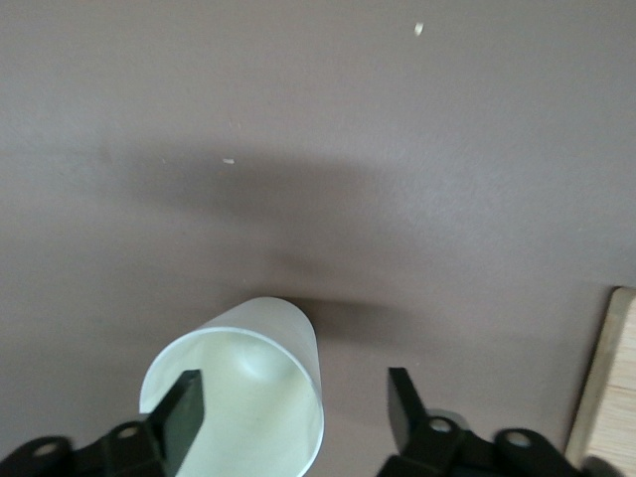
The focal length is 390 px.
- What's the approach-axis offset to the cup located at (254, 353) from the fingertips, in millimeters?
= 70
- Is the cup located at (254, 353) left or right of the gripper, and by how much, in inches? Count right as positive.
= -1.1
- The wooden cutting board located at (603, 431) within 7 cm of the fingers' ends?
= No
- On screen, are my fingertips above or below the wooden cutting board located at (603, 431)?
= Above
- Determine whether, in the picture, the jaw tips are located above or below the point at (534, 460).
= Above
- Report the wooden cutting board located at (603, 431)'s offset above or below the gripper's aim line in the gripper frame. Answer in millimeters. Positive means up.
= -52
